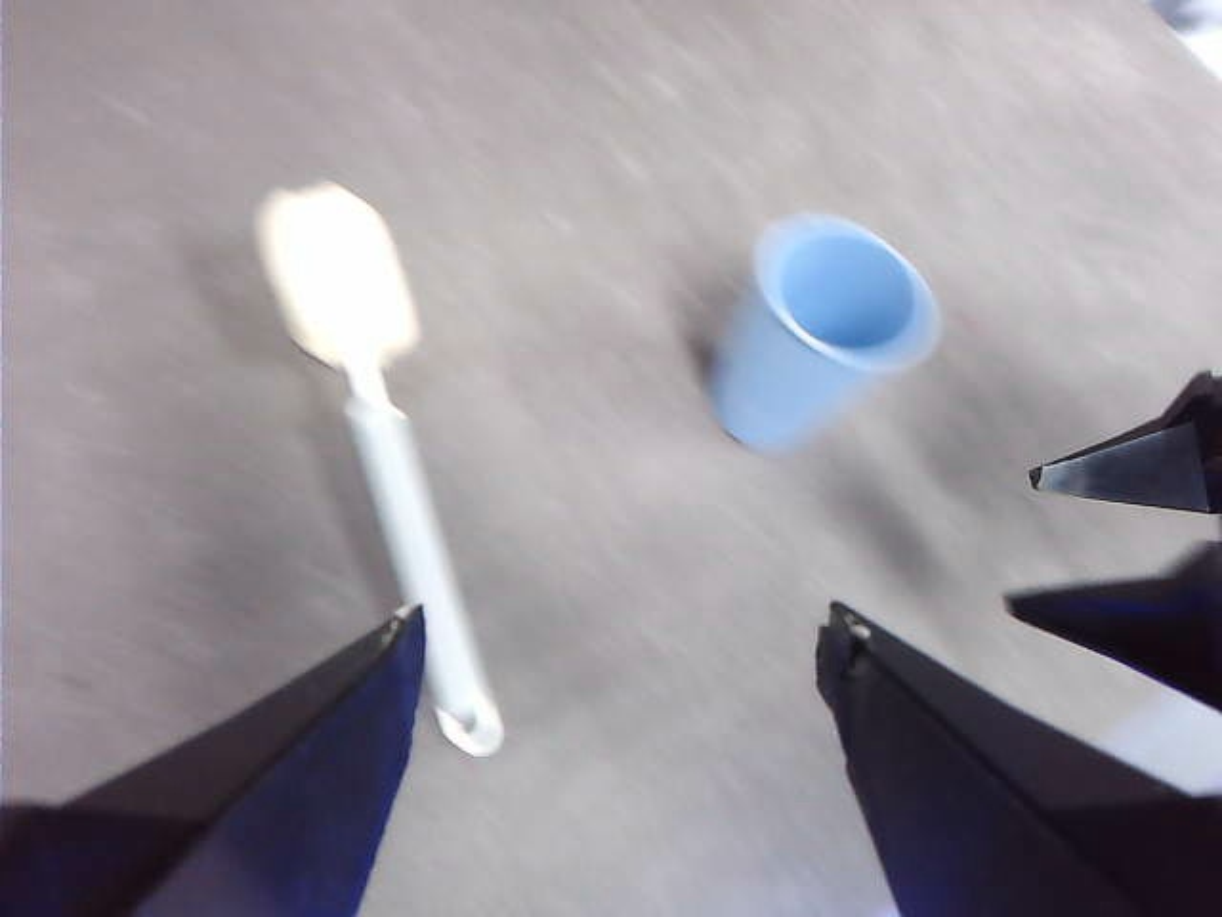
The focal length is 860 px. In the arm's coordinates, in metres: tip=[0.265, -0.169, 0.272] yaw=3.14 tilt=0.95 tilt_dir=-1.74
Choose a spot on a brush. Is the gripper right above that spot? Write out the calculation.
Brush: at (382, 438)
Going straight down, the gripper lands at: (480, 872)
Offset right in the image ≈ -0.063 m
Offset up in the image ≈ 0.177 m
Image right, in the arm's axes = (cos(yaw), sin(yaw)) = (cos(3.14), sin(3.14)) = (-1.000, 0.002)
Image up, in the arm's axes = (-sin(yaw), cos(yaw)) = (-0.002, -1.000)
Move = offset right × image right + offset up × image up = -0.063 × (-1.000, 0.002) + 0.177 × (-0.002, -1.000) = (0.063, -0.177) m
Goal = tip + move = (0.265, -0.169) + (0.063, -0.177) = (0.328, -0.346) m
Length of the move = √(0.063² + (-0.177)²) = 0.188 m
Lined up (within 0.02 m)? 0.188 ≥ 0.02, so no
